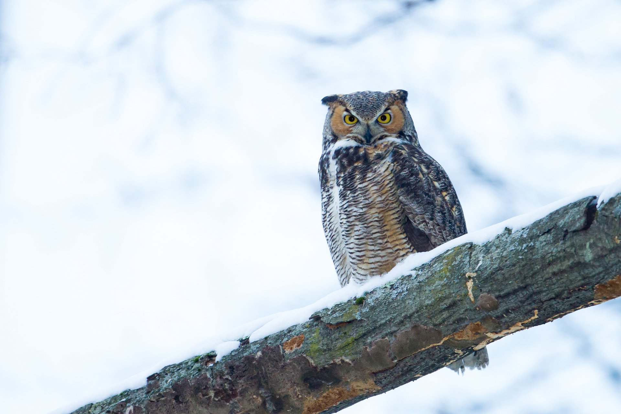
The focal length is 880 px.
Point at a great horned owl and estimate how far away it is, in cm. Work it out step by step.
Pixel: (381, 191)
Opposite edges: (351, 94), (451, 367)
Span in pixels = sqrt((451 - 351)**2 + (367 - 94)**2) = 291 px
Physical span ~ 50.0 cm
Distance from the camera = focal length * physical span / span in pixels = 880 * 50.0 / 291 = 151.2 cm
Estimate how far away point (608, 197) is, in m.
0.949
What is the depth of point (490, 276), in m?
1.031
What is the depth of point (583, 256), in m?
0.968
